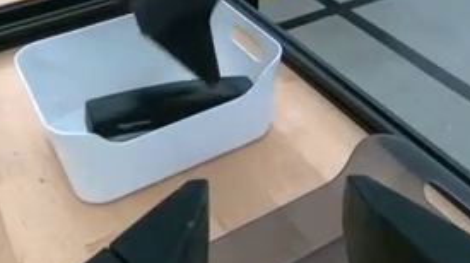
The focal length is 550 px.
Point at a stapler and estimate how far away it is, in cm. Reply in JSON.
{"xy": [159, 105], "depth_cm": 43.7}
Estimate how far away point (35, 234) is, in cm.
40.9
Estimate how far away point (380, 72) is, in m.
2.04
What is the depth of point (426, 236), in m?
0.08
